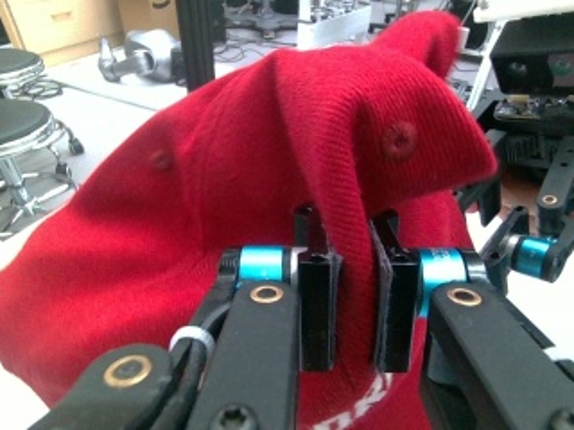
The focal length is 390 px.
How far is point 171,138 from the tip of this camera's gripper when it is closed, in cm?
5.6

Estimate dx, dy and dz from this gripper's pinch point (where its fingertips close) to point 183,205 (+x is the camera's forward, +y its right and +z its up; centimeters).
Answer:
(0.1, -4.5, 0.9)

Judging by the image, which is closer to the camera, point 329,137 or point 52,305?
point 329,137

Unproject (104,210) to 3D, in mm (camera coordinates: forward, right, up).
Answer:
(121, -55, 1)

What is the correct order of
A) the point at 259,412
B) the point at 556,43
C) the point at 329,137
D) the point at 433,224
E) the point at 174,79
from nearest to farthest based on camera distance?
the point at 259,412 → the point at 329,137 → the point at 433,224 → the point at 556,43 → the point at 174,79

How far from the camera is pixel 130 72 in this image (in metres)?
2.20

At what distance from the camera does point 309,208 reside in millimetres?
97

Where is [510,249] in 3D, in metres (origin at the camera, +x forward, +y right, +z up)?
(0.154, 0.091, -0.014)

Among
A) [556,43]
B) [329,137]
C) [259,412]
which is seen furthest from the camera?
[556,43]

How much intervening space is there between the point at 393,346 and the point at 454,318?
2.4 centimetres

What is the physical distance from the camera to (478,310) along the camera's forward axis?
2.43 inches

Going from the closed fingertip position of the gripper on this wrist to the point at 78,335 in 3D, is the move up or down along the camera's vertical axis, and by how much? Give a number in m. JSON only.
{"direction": "down", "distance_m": 0.026}

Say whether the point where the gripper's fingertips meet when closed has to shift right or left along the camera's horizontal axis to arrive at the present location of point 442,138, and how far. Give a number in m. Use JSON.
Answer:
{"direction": "right", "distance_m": 0.018}

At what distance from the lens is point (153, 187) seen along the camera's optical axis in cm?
11.5

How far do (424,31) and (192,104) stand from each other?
68mm

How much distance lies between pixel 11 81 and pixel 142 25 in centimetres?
143.9

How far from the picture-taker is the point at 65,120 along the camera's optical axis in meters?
1.88

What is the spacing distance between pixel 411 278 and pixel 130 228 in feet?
0.27

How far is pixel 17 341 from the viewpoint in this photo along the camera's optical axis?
0.383ft

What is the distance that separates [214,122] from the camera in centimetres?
10.3

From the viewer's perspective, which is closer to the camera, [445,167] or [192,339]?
[192,339]

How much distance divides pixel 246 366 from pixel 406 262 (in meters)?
0.04

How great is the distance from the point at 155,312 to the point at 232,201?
0.118ft

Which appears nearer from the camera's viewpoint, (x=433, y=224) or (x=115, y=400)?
(x=115, y=400)

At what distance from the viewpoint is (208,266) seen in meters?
0.11

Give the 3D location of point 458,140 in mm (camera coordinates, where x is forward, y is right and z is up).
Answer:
(83, 37, 16)

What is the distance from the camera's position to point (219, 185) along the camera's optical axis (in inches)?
4.09
